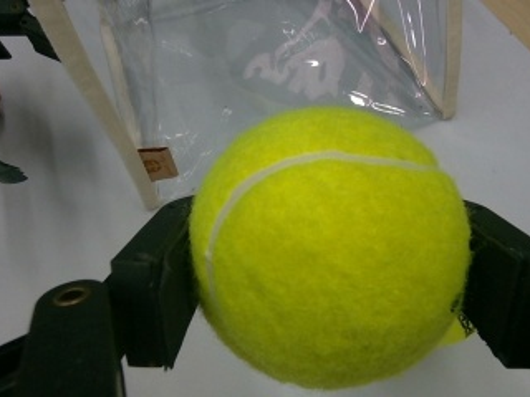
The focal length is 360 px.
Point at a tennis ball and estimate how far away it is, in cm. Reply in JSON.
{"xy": [328, 227], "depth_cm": 6.7}
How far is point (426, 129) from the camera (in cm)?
28.8
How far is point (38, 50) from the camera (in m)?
0.23
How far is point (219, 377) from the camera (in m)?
0.21
